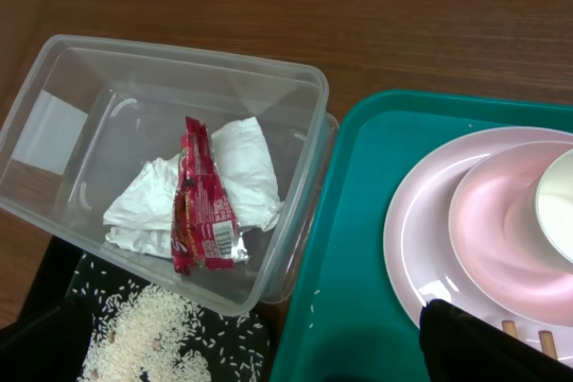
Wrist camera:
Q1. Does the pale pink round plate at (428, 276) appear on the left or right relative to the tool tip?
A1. right

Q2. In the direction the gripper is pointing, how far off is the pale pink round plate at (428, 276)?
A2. approx. 14.6cm

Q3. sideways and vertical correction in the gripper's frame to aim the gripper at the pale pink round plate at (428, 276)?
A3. right 13.7cm, down 10.9cm

